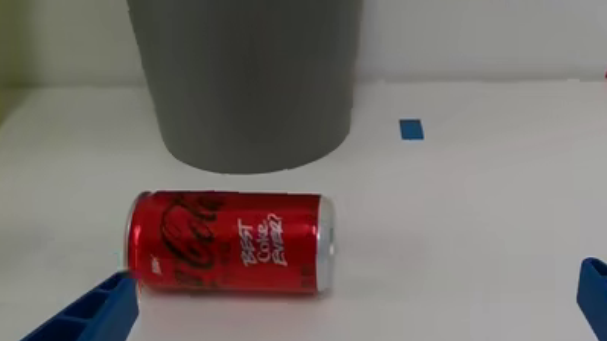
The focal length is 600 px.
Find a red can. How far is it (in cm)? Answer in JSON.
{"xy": [228, 242], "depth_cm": 30.3}
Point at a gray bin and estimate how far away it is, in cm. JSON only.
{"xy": [238, 0], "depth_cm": 37.8}
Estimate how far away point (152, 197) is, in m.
0.322
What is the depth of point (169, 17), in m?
0.390
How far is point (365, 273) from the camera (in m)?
0.345
